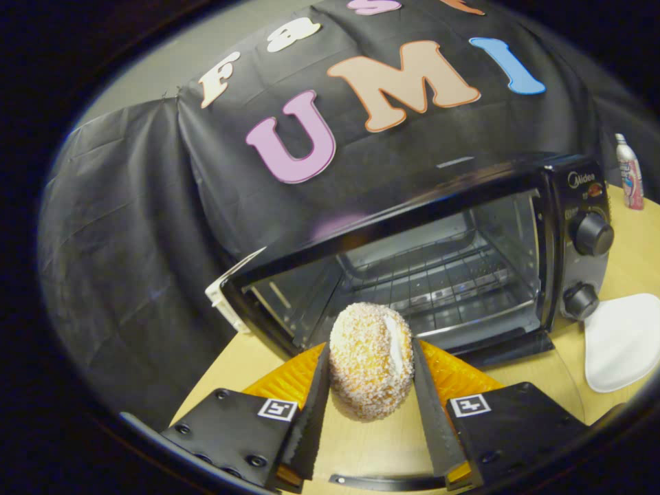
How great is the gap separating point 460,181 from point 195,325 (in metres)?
0.908

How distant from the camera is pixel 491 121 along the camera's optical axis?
380mm

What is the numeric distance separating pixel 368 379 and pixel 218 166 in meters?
0.901

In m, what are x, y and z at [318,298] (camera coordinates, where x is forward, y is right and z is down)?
(0.284, -0.016, 0.074)

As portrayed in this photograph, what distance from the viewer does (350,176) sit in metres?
0.604

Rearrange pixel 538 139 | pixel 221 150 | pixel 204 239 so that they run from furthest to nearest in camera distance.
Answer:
pixel 204 239 > pixel 221 150 > pixel 538 139

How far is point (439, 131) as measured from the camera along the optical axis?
45.5 cm

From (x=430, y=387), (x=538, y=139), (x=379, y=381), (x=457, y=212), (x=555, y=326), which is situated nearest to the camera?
(x=430, y=387)

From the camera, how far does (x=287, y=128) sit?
23.47 inches

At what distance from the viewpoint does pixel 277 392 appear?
79 mm

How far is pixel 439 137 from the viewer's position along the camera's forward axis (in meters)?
0.463

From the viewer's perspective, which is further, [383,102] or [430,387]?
[383,102]

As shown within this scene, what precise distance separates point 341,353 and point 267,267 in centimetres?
9.5

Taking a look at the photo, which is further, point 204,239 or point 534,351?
point 204,239

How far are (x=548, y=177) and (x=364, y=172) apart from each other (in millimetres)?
539

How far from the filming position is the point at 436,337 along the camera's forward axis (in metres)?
0.199

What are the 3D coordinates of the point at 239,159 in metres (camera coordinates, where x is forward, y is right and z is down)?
(0.700, -0.336, -0.355)

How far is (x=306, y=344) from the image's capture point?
226 mm

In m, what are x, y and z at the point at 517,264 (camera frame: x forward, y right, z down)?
(0.169, 0.187, 0.018)

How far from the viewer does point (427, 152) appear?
0.495 meters

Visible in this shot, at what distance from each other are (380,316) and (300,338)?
5.19 inches

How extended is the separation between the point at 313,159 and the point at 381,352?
63.0 cm

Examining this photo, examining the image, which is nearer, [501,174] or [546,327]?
[501,174]
